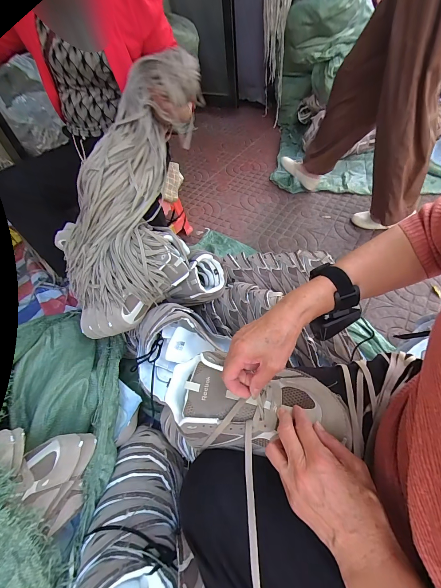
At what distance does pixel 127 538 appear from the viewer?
1.469 feet

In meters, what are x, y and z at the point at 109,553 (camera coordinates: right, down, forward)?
(-0.182, 0.427, 0.435)

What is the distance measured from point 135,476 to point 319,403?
0.421m

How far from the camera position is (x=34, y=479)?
0.457 metres

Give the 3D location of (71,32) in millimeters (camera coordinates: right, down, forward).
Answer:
(-372, -654, 660)

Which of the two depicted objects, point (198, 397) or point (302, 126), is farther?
point (302, 126)

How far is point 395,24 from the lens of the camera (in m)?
0.674

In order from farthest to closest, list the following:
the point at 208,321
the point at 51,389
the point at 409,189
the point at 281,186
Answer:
the point at 281,186 > the point at 409,189 > the point at 208,321 > the point at 51,389

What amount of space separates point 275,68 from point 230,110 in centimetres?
40.0

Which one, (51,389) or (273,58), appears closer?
(51,389)

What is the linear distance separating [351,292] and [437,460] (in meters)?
0.181

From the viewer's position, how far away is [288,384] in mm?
382

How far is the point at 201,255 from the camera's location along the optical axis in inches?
27.93

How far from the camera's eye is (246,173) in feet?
4.926

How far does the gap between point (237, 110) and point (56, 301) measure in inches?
71.04

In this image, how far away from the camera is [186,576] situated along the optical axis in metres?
0.394

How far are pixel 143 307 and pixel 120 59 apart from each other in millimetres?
627

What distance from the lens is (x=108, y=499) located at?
1.660 ft

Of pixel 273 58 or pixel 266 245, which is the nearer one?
pixel 266 245

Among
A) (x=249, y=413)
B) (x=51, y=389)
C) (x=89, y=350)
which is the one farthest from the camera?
(x=89, y=350)

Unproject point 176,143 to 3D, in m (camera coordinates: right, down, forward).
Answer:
(-0.249, -0.848, 1.492)

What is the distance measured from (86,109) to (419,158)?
103.9 cm

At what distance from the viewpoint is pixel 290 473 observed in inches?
10.81
